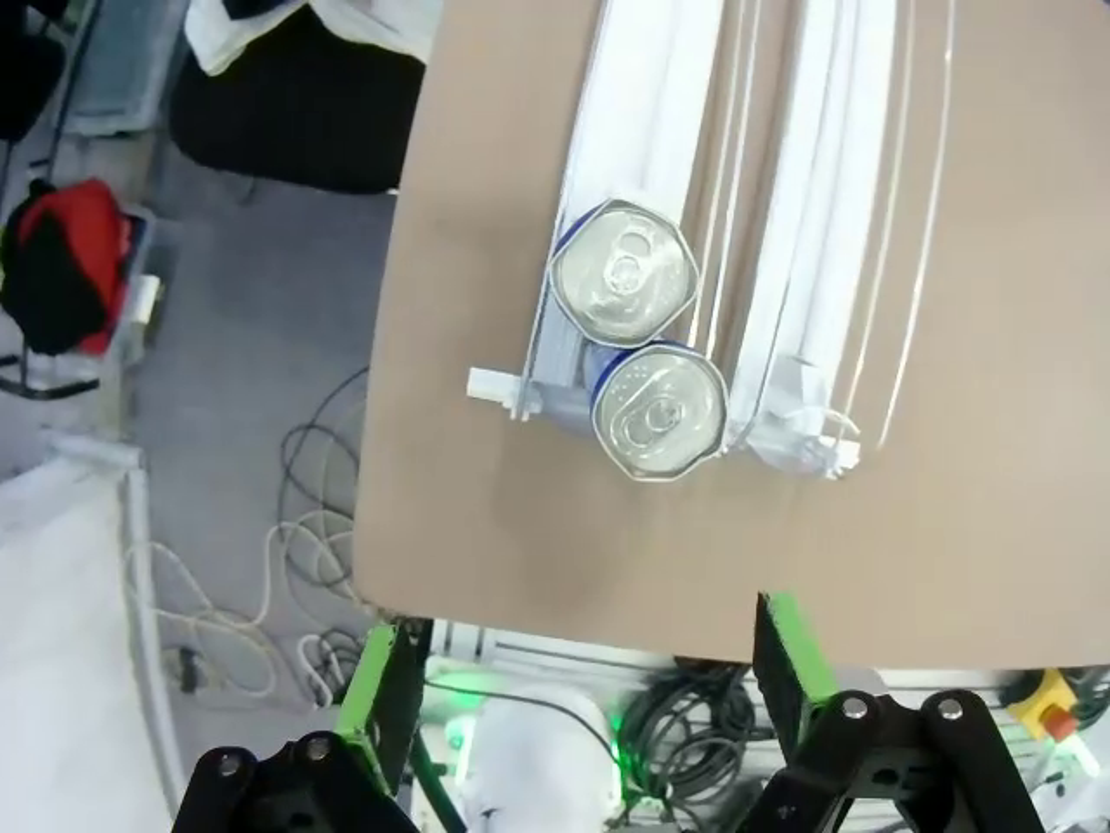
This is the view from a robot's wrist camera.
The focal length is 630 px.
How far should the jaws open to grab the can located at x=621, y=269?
4.9 centimeters
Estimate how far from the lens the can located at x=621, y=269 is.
21.5 centimeters
